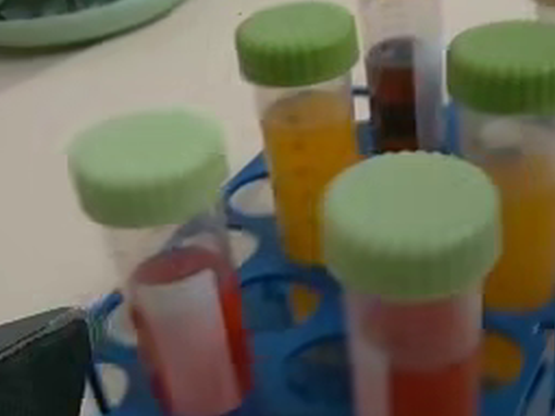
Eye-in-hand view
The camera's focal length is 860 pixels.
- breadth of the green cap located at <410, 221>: 3.2 cm
